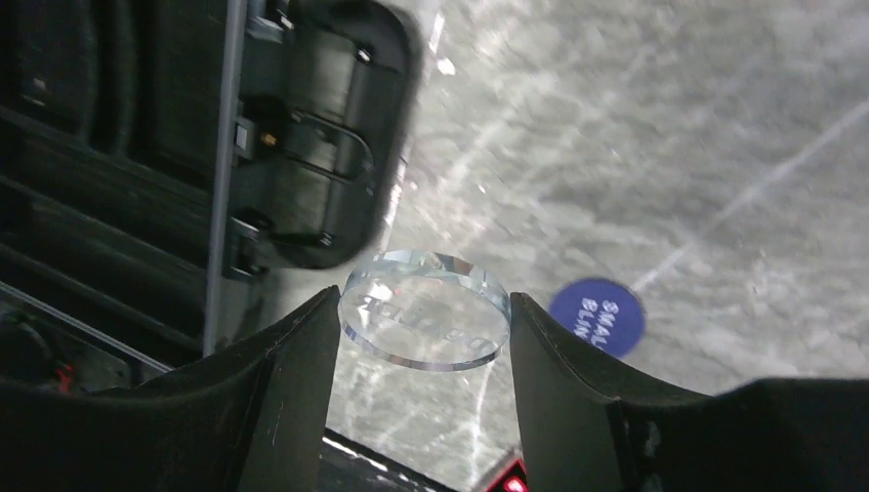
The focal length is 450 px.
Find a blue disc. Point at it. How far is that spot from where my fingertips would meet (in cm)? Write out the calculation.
Where the fingertips would meet: at (425, 300), depth ≈ 14.9 cm
Blue disc: at (595, 308), depth ≈ 22.8 cm
Ahead = object depth − fingertip depth = 22.8 − 14.9 = 7.9 cm
Right of the fingertips ≈ 8.5 cm
Down from the fingertips ≈ 1.4 cm
Straight-line distance = √(ahead² + right² + down²) = √(7.9² + 8.5² + 1.4²) = 11.7 cm
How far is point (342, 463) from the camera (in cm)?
32.5
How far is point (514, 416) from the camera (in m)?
0.267
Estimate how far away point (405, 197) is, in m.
0.239
